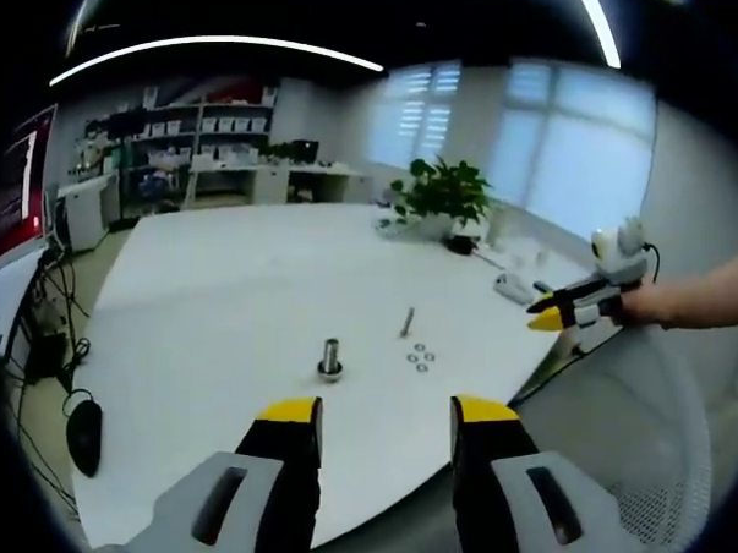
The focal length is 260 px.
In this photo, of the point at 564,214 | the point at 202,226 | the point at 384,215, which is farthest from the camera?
the point at 564,214

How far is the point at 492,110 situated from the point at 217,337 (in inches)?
130.80

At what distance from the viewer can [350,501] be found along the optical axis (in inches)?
7.67

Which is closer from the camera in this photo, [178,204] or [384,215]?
[384,215]

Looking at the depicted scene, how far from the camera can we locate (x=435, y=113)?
3057mm

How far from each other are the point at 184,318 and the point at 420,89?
4244mm

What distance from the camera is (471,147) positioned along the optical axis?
2.684m

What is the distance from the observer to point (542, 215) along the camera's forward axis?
6.976 feet

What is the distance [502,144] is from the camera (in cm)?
234.7

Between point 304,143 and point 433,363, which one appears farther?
point 304,143

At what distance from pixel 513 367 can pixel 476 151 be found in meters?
2.937

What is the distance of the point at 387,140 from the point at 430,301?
404.0 cm

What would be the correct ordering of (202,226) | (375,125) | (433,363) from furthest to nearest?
(375,125) → (202,226) → (433,363)

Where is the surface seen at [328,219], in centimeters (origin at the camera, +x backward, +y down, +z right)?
(-106.7, -23.9, -17.1)

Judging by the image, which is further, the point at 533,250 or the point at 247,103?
the point at 247,103

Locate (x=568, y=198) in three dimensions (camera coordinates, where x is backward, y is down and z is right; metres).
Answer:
(-1.876, -0.775, 1.905)

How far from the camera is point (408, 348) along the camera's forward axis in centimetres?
44.1

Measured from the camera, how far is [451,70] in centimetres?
269.5

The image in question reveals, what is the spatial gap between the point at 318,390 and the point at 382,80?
17.286 feet

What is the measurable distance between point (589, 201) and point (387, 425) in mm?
2628

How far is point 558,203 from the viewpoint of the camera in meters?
1.969

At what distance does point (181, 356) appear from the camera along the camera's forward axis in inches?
12.21

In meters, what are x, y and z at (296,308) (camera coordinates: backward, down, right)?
(-0.483, 0.061, -0.139)
